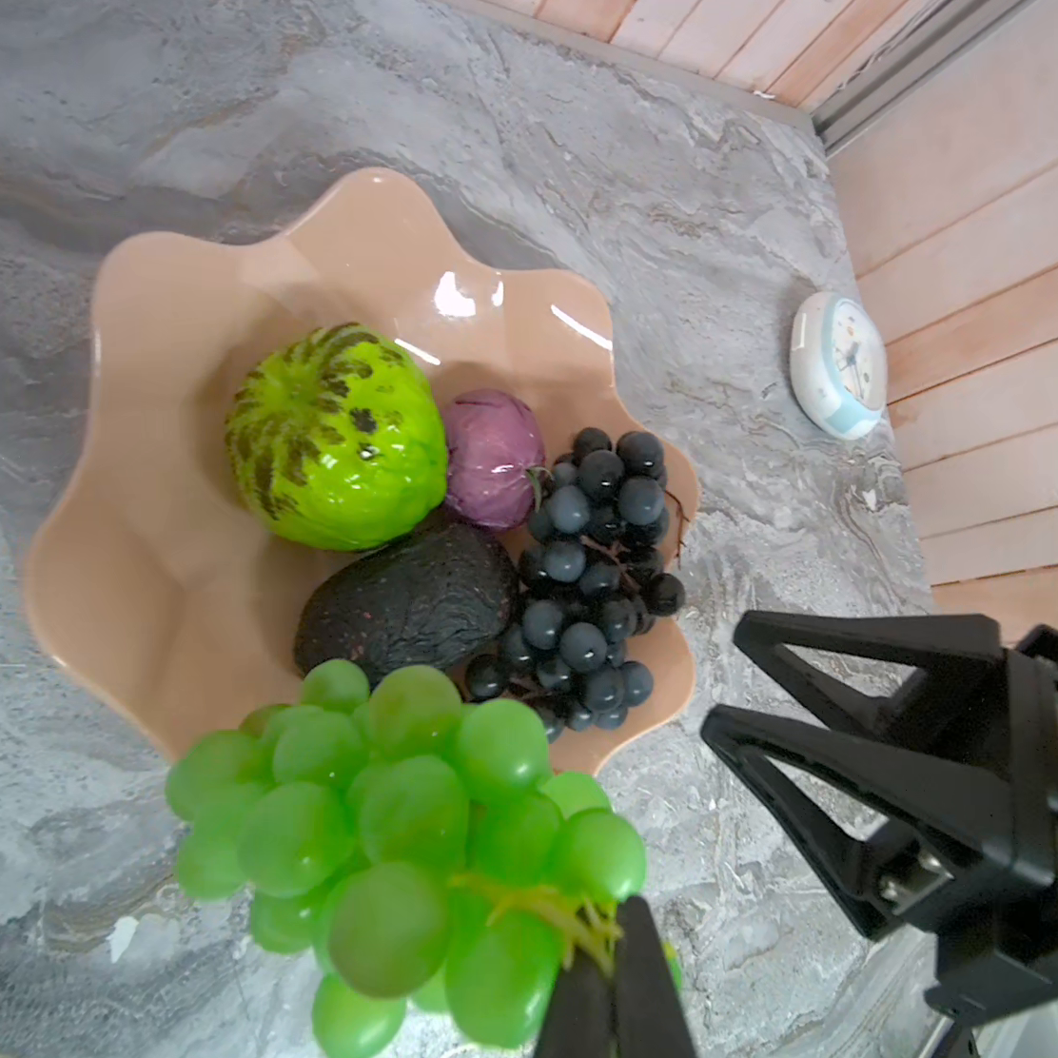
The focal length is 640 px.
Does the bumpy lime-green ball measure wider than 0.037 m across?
yes
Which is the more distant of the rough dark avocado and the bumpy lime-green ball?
the rough dark avocado
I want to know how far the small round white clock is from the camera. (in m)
about 0.488 m
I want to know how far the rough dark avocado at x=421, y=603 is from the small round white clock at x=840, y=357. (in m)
about 0.387 m
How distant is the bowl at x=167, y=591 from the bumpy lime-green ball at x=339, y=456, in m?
about 0.071 m
